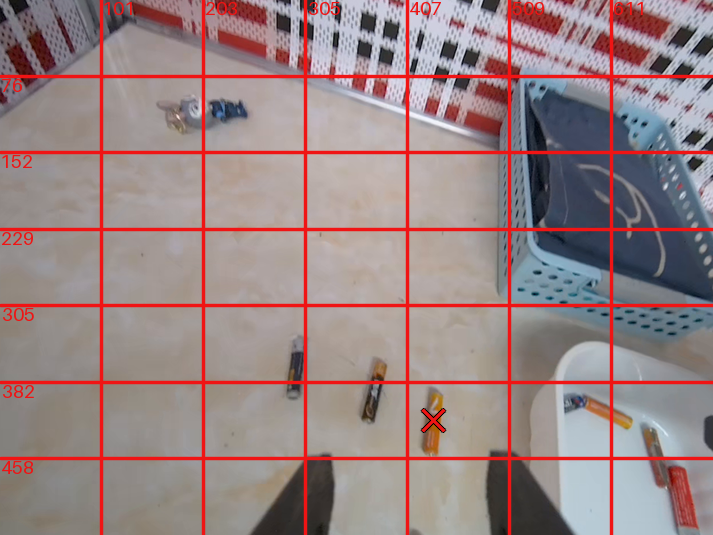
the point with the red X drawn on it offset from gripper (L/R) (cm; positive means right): 1.9
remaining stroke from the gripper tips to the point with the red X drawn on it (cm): 15.0
